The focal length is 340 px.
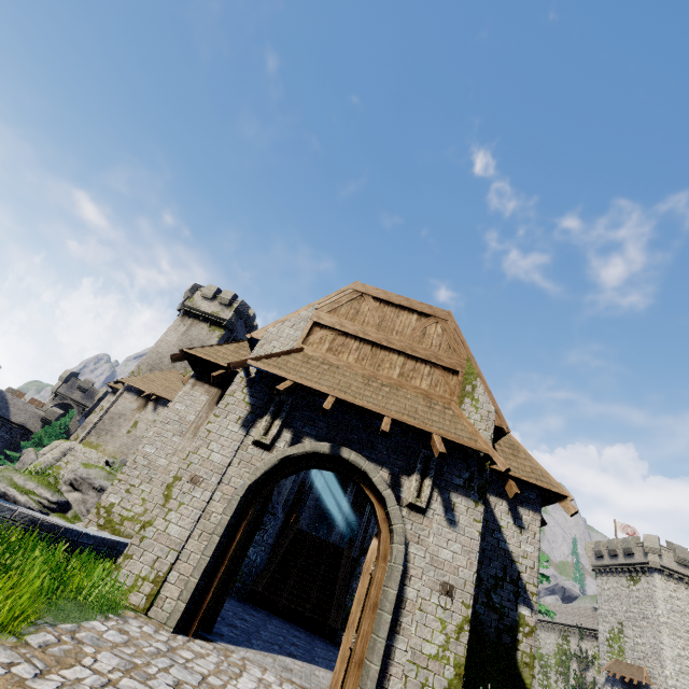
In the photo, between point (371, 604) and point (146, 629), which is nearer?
point (146, 629)

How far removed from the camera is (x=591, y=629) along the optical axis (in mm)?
46281

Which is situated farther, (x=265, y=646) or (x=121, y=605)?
(x=265, y=646)

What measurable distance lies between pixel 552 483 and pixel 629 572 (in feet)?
154

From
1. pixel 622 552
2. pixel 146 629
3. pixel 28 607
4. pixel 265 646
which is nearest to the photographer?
pixel 28 607

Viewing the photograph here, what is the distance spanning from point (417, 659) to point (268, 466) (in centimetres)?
423

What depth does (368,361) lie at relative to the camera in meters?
9.30

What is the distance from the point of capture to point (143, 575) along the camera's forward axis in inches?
246

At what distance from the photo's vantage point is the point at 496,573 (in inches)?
367

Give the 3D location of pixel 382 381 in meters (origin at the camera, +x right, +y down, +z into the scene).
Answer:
(0.98, 0.95, 8.84)

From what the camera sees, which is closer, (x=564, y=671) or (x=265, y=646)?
(x=265, y=646)

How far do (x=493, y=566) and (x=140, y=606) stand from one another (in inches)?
333

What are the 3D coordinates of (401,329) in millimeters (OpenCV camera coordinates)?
(1638, -421, 9984)

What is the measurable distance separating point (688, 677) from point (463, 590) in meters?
48.6

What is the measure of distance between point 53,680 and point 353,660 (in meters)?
4.58

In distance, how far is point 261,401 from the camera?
8.31m

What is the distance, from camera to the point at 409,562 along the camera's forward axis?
6.72 metres

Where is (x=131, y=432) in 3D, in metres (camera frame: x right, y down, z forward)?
(-17.53, 7.23, 28.41)

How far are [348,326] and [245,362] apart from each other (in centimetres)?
313

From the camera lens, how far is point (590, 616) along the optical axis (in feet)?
155

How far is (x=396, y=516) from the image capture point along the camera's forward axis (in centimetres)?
693

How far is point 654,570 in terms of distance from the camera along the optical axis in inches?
1494

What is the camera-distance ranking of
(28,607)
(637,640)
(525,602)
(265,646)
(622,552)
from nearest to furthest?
(28,607) → (265,646) → (525,602) → (637,640) → (622,552)
